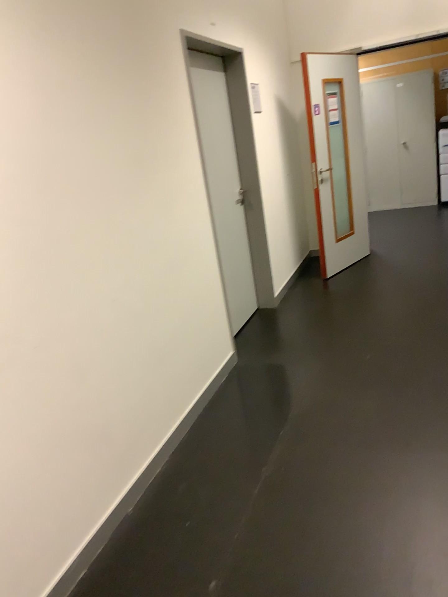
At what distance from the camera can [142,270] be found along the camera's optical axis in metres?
2.31

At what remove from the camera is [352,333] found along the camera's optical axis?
3479 millimetres

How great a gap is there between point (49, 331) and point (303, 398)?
1.52 metres

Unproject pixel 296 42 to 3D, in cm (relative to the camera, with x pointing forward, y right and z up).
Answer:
(488, 72, 246)

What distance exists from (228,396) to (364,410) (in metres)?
0.77

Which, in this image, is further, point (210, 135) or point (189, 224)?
point (210, 135)

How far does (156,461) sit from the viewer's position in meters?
2.32

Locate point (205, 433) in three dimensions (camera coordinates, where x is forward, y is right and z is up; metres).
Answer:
(2.53, -0.09, -0.73)

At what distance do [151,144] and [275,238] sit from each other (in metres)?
2.17

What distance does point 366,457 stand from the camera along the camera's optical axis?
2.17m

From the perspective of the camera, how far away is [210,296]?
3.08 meters

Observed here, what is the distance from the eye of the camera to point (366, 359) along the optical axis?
3061 millimetres

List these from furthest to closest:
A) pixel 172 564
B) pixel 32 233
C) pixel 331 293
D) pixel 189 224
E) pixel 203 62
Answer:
pixel 331 293 > pixel 203 62 > pixel 189 224 > pixel 172 564 > pixel 32 233

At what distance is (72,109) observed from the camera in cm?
186

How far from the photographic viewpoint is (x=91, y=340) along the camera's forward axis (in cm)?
193

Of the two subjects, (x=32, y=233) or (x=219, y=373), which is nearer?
(x=32, y=233)

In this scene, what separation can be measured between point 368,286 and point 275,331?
1140mm

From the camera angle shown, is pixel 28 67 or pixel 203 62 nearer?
pixel 28 67

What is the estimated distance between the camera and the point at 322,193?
181 inches

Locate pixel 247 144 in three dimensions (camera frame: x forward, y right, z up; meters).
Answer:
(3.91, 0.19, 1.16)

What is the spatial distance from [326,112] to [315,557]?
3.91 meters

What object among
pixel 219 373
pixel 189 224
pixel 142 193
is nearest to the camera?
pixel 142 193

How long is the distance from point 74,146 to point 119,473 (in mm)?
1333
